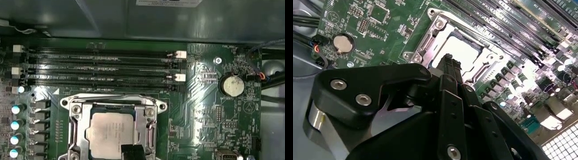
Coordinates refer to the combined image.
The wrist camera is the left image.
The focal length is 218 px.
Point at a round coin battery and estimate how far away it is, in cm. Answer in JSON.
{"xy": [231, 85], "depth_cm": 20.4}
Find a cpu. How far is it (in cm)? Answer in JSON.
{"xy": [107, 134], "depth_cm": 20.1}
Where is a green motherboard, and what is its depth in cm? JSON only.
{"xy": [208, 116], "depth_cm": 20.9}
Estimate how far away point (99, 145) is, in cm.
20.2
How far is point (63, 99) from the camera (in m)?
0.209
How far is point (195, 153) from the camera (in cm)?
20.8
